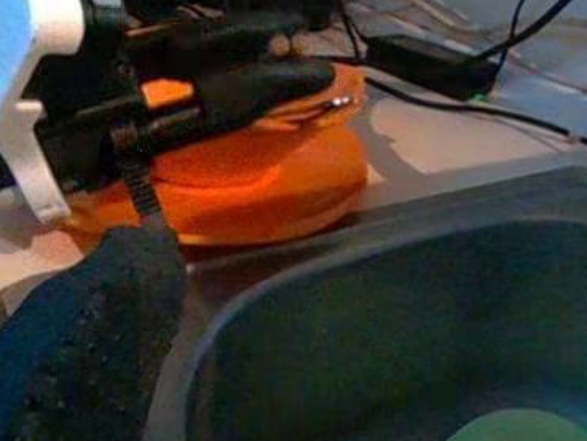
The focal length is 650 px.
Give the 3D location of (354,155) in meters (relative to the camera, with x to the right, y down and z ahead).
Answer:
(0.041, -0.043, 0.415)

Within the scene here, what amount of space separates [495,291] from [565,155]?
154 mm

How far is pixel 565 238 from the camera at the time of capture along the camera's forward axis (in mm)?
399

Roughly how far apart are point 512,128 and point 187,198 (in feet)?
1.002

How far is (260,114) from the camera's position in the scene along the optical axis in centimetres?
26.9

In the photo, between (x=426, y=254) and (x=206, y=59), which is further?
(x=426, y=254)

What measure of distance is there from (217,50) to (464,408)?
30.1 centimetres

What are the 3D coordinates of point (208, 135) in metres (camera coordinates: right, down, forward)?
(-0.034, -0.035, 0.259)

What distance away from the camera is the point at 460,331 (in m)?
0.408

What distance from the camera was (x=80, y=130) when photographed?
223 millimetres

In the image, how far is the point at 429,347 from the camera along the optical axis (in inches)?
15.81

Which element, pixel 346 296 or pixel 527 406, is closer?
pixel 346 296

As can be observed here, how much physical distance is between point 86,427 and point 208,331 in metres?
0.213

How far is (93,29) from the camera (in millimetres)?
171

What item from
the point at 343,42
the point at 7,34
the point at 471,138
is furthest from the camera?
the point at 343,42

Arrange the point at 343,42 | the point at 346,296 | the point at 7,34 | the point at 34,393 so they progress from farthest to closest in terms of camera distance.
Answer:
the point at 343,42 > the point at 346,296 > the point at 7,34 > the point at 34,393

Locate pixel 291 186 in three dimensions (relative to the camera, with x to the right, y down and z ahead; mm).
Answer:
(-1, -21, 382)

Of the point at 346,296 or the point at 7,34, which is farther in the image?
the point at 346,296

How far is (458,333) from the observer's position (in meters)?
0.408

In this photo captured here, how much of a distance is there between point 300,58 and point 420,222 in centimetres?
14.4

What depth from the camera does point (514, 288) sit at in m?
0.406

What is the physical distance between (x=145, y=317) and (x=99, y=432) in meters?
0.018

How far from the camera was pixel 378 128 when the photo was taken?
1.666 feet
